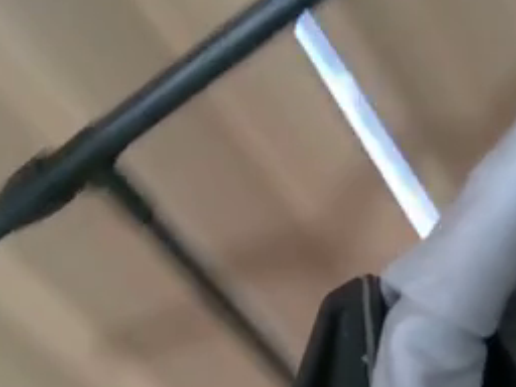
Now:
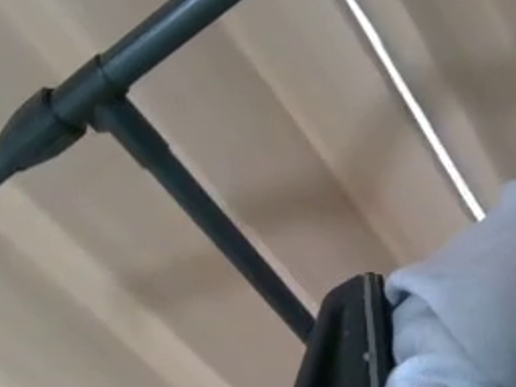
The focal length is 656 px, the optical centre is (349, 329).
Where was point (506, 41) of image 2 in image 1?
[472, 108]
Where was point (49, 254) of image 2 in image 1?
[34, 313]
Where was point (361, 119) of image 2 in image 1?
[338, 181]
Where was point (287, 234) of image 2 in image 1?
[270, 284]
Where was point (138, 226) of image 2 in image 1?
[123, 285]
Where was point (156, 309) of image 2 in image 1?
[139, 364]
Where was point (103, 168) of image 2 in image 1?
[90, 229]
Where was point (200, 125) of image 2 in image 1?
[184, 188]
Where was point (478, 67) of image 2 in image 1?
[447, 132]
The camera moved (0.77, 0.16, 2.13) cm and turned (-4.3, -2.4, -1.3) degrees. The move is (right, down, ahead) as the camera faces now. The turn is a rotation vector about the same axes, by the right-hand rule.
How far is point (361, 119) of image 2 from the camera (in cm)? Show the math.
In image 1: (338, 181)
Lens distortion: small
Without the rotation = (338, 181) rotated by (4.3, 2.4, 1.3) degrees = (370, 128)
Parallax in x = 370 − 361 = 9 px, too small to triangulate
Estimated depth ≈ 57.2 cm
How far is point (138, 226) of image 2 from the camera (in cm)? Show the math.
In image 1: (123, 285)
Lens distortion: small
Without the rotation = (123, 285) rotated by (4.3, 2.4, 1.3) degrees = (153, 231)
Parallax in x = 153 − 138 = 15 px
Pixels from centre = 153 − 349 = -196 px
Depth = (focal length × move right − pixels from centre × move ahead) ÷ parallax = (656 × 0.77 − (-196) × 2.13) ÷ 15 = (505.12 − (-417.48)) ÷ 15 = 922.6 ÷ 15 = 61.5 cm
